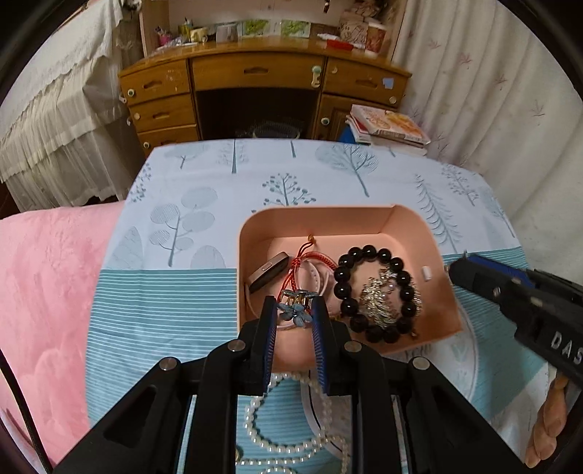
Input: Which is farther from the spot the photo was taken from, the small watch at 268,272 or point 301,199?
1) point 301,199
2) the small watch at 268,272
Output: 1) point 301,199
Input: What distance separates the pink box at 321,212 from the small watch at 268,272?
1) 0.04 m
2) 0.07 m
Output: 2) 0.07 m
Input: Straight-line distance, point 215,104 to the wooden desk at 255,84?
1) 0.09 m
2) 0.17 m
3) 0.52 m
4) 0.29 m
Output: 4) 0.29 m
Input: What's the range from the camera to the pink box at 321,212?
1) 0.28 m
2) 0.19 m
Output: 2) 0.19 m
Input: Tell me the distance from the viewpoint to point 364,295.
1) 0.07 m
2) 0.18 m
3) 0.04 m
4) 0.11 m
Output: 2) 0.18 m
